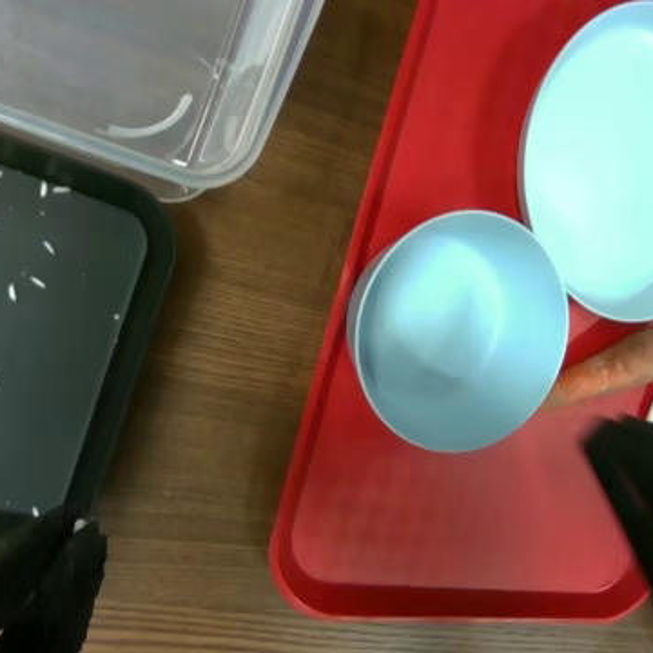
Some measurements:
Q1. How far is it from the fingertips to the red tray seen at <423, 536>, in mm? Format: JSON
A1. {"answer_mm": 271}

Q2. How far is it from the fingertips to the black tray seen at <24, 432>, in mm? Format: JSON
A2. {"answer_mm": 225}

